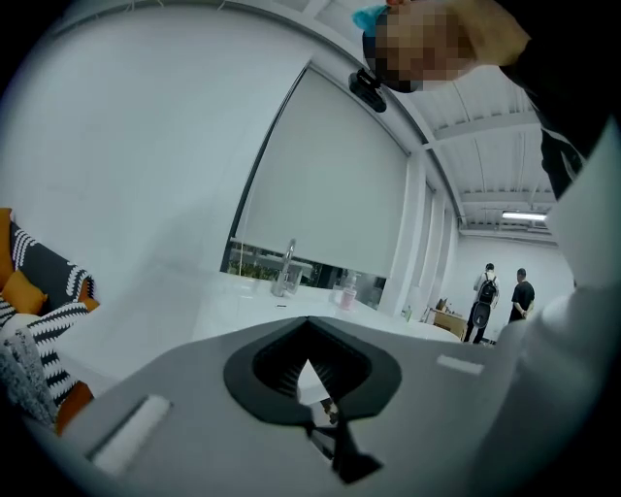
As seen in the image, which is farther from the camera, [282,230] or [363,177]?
[363,177]

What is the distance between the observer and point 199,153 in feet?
1.52

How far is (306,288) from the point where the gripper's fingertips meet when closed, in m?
0.67

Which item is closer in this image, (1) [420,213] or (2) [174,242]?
(2) [174,242]

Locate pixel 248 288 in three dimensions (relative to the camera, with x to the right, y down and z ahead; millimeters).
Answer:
(-233, 182, 584)

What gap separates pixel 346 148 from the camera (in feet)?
3.31

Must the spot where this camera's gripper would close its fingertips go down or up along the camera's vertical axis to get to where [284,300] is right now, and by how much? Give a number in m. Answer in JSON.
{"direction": "down", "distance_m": 0.186}

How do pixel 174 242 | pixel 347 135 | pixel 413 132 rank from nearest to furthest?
1. pixel 174 242
2. pixel 347 135
3. pixel 413 132

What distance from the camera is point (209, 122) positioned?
0.45 m

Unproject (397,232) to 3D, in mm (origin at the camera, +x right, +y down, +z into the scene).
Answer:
(996, -141, 1423)

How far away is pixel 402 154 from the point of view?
1413 mm

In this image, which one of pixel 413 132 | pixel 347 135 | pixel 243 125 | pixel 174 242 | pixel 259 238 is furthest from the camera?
pixel 413 132

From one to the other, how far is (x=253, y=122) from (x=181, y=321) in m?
0.81

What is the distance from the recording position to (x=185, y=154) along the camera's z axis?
43.7cm

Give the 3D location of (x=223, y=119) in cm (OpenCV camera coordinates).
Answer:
(-35.4, -55.4, 47.9)

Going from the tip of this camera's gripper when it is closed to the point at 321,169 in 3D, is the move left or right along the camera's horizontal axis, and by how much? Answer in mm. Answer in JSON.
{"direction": "right", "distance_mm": 108}

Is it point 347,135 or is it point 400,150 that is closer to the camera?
point 347,135

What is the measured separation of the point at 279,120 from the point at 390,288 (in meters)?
1.76

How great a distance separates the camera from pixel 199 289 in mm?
443

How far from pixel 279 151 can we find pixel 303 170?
0.18 m

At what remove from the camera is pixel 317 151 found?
89.9 centimetres

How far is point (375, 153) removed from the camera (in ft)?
3.85

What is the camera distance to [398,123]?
3.771ft

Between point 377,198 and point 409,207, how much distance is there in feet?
1.77

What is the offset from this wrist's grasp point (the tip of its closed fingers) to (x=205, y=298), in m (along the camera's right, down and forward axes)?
(-0.337, 0.123, 0.310)

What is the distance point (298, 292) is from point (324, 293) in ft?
0.56

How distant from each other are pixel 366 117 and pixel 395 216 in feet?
3.42
